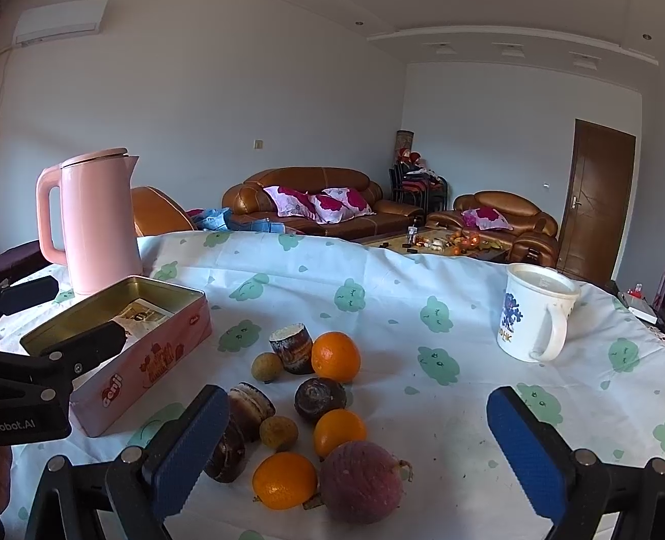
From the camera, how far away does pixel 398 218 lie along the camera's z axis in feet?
10.71

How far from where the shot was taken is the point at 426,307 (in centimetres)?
41.5

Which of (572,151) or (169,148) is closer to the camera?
(169,148)

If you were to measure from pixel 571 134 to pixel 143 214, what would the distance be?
14.567 ft

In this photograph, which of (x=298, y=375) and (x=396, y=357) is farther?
(x=396, y=357)

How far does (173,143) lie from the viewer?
2.24 metres

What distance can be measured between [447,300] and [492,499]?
0.29 m

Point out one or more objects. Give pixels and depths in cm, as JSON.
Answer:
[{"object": "big purple-red fruit", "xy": [361, 482], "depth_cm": 13.0}, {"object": "dark passion fruit", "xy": [319, 398], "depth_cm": 22.2}, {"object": "white mug", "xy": [534, 319], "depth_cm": 28.5}]

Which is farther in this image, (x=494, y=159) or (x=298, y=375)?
(x=494, y=159)

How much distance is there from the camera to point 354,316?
1.284ft

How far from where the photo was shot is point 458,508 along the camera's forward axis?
5.68 inches

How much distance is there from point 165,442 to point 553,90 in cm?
469.9

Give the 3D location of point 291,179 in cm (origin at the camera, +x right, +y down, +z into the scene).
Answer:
(-40.7, -88.3, 296.1)

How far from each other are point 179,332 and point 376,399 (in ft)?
0.66

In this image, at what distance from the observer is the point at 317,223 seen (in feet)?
8.32

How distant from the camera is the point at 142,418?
0.20 meters

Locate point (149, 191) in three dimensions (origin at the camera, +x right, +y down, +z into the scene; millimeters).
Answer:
(-932, -415, 1367)

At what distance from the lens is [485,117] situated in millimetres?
3559
